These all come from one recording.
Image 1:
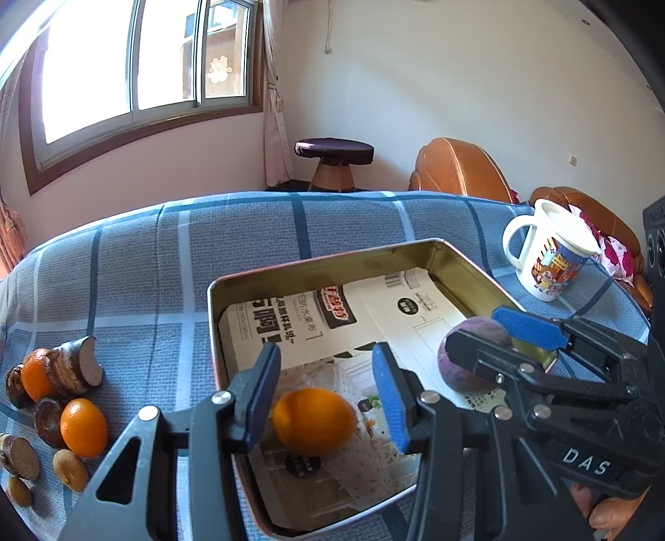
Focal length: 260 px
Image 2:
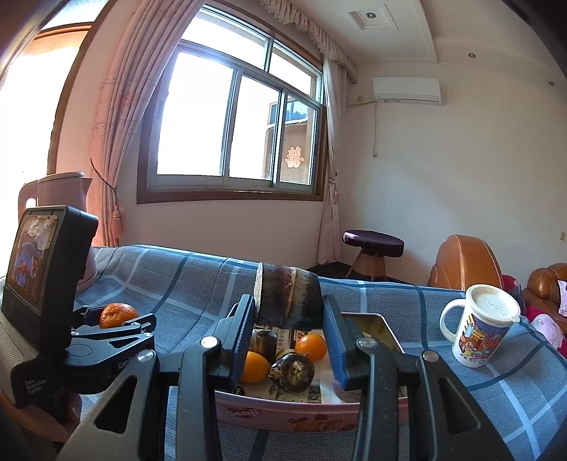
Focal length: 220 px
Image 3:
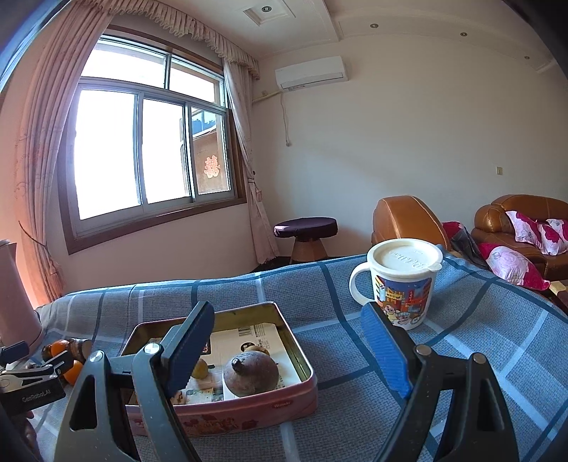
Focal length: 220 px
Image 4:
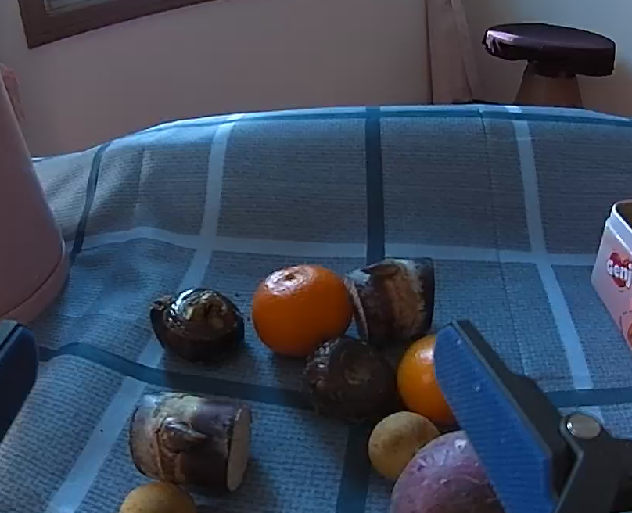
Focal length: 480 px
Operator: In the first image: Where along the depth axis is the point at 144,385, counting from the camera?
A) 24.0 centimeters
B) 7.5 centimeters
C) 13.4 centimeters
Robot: C
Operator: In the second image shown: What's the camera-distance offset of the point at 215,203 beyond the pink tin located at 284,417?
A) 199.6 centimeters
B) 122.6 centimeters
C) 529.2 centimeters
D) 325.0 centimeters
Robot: B
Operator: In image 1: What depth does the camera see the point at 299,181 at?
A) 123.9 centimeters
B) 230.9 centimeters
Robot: B
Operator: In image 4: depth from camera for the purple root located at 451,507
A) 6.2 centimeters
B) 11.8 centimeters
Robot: B
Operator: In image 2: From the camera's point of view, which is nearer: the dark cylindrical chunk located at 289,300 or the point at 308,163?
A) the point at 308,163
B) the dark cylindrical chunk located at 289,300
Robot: B
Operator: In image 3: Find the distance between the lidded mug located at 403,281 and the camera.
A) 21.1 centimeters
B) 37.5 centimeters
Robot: A
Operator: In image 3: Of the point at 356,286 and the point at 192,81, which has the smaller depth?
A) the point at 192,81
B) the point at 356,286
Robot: B
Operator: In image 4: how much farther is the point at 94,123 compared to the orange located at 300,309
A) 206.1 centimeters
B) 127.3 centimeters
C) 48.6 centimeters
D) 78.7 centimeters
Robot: D
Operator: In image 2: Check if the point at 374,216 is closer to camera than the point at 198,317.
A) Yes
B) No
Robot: B
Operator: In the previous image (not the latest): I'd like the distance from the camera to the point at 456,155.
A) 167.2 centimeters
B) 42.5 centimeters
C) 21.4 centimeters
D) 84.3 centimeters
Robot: A
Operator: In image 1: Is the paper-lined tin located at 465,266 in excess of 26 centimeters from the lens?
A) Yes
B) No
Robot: B
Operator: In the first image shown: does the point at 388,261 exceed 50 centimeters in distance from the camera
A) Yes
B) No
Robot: B
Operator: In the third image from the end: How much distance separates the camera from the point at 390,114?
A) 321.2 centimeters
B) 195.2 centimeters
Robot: B
